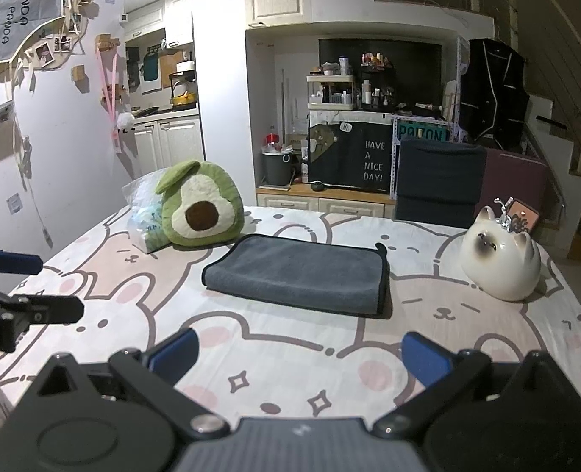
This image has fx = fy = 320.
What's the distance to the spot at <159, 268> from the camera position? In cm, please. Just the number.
59.9

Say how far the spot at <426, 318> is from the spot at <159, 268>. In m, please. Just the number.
0.503

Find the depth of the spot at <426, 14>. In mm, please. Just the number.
1495

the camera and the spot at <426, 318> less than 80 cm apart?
yes

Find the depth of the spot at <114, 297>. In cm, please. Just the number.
51.5

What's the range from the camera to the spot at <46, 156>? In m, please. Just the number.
0.859

